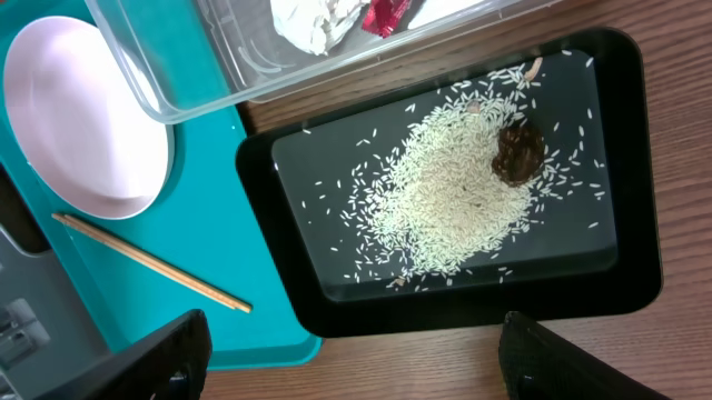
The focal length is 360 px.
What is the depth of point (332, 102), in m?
0.290
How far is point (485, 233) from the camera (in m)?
0.289
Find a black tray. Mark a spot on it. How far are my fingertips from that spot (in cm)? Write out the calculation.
Where the fingertips would meet: at (352, 331), depth ~ 9.5 cm
Black tray: at (586, 270), depth ~ 27.9 cm
Forward = object depth - fingertip depth = 27.9 - 9.5 = 18.4 cm
Right of the fingertips ~ 18.2 cm
Down from the fingertips ~ 2.1 cm
Distance = sqrt(forward**2 + right**2 + down**2) = sqrt(18.4**2 + 18.2**2 + 2.1**2) = 26.0 cm
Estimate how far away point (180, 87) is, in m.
0.321
